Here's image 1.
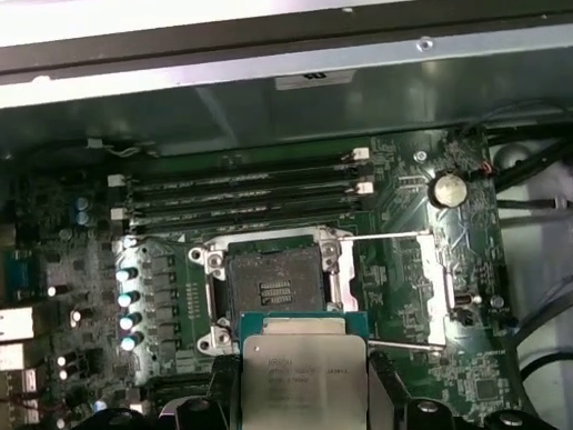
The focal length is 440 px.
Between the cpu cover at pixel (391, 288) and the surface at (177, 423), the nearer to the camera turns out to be the surface at (177, 423).
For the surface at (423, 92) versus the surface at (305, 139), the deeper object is the surface at (305, 139).
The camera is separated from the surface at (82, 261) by 27cm.
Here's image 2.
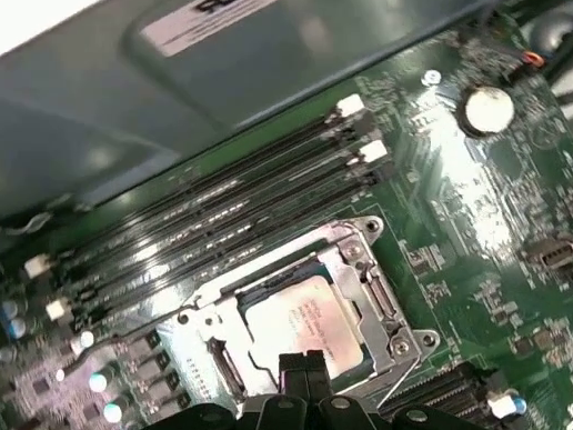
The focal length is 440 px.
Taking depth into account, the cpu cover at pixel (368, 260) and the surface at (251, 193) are 6cm apart.
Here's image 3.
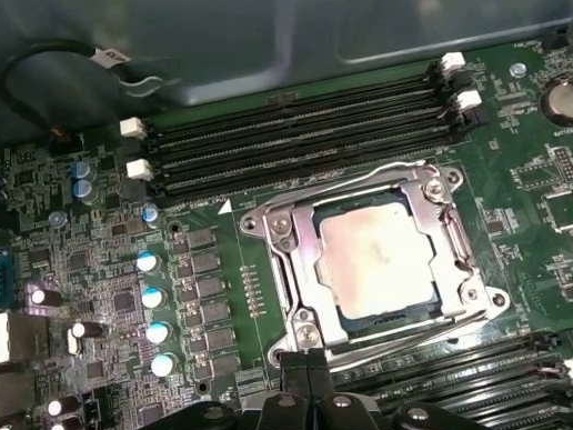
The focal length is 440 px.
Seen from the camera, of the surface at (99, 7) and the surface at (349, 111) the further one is the surface at (349, 111).
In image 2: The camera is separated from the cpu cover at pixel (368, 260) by 19cm.
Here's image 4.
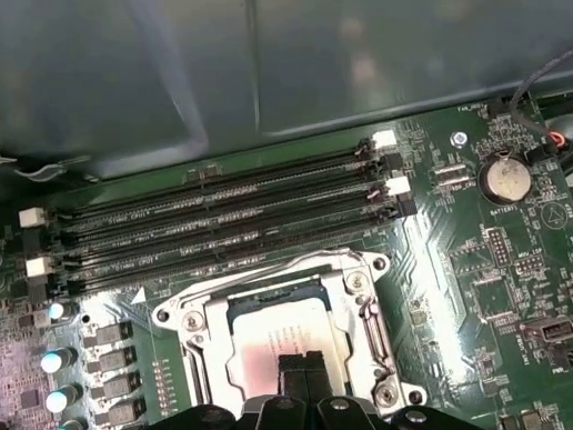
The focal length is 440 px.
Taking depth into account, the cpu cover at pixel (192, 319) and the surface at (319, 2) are 13cm apart.
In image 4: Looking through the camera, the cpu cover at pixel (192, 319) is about 18cm away.
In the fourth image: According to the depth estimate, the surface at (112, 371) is 18cm from the camera.
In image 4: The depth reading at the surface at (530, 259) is 20cm.
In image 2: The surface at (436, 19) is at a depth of 18cm.
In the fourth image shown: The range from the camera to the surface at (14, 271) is 18cm.
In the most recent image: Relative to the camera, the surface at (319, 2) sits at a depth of 11cm.
